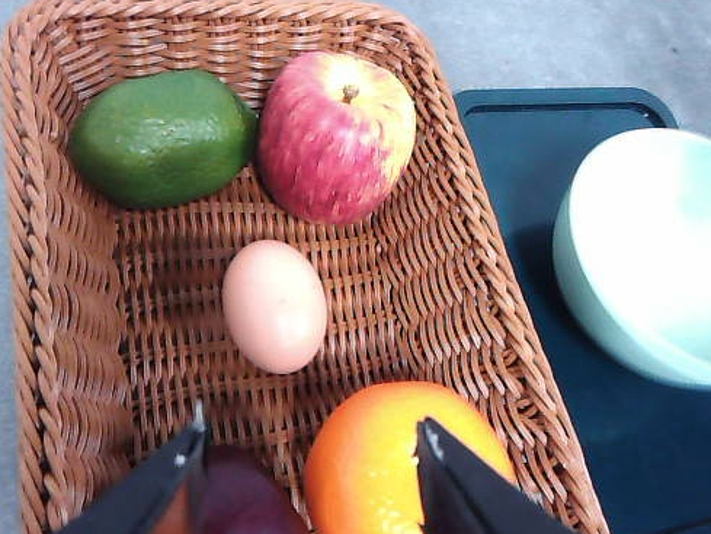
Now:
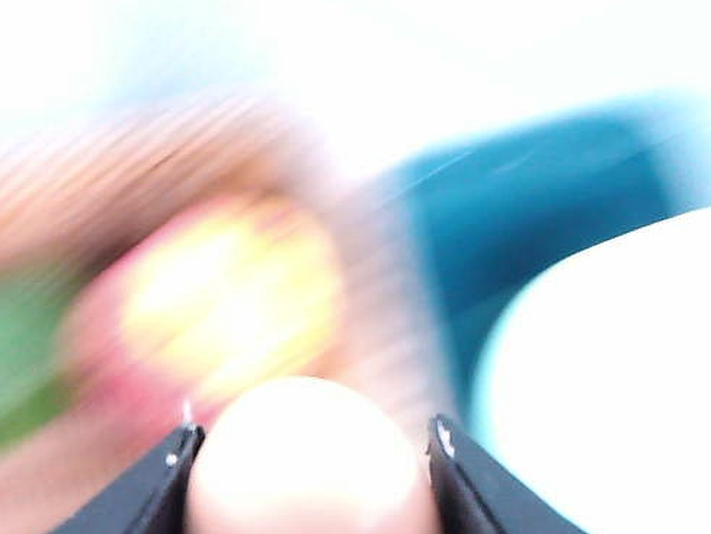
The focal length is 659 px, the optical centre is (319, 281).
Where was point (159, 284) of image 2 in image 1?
[337, 73]
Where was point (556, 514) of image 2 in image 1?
on the gripper
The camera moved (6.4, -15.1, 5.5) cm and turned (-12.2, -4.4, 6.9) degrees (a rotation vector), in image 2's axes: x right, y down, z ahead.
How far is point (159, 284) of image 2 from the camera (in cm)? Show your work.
Same point in image 1: (337, 73)
Lens distortion: small
Corrected for the turn = (337, 73) rotated by (12.2, 4.4, -6.9) degrees = (355, -100)
Parallax in y = -100 - 284 = -384 px
Pixels from centre = -100 - 281 = -381 px
Depth = (focal length × move down - pixels from centre × move ahead) / parallax = (659 × (-15.1) - (-381) × 5.5) / (-384) = (-9950.9 - (-2095.5)) / (-384) = -7855.4 / (-384) = 20.5 cm
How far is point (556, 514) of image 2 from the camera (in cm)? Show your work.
Same point in image 1: it moves with the camera, so can't triangulate
Estimated depth ≈ 9.2 cm
